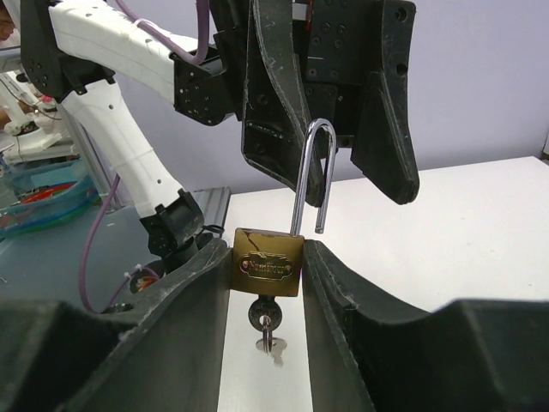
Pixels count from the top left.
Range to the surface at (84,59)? 415 mm
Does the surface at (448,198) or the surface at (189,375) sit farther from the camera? The surface at (448,198)
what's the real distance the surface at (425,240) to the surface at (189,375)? 575 mm
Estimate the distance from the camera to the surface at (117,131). 457 mm
